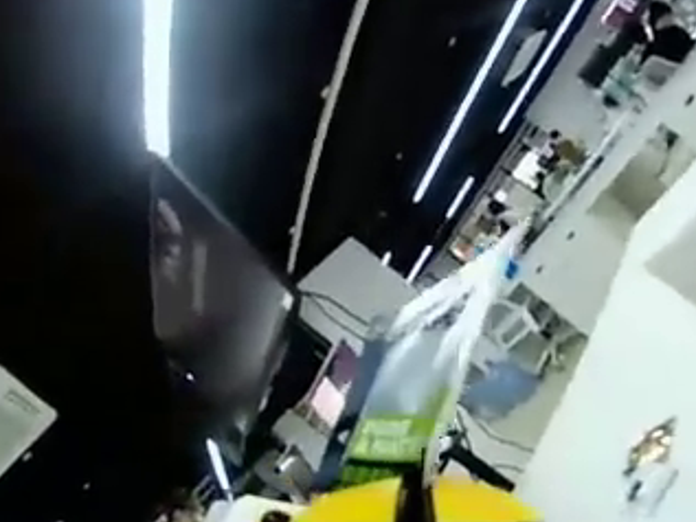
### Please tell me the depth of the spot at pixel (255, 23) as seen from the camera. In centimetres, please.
Maybe 233.1 cm.

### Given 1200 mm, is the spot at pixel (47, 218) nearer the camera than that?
no

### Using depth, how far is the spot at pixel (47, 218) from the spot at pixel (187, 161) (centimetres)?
Close to 102.4 cm.

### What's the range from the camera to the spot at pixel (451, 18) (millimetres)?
3722 mm or so.

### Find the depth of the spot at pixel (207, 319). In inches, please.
Roughly 33.0 in.

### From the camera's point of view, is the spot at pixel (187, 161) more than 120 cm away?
yes

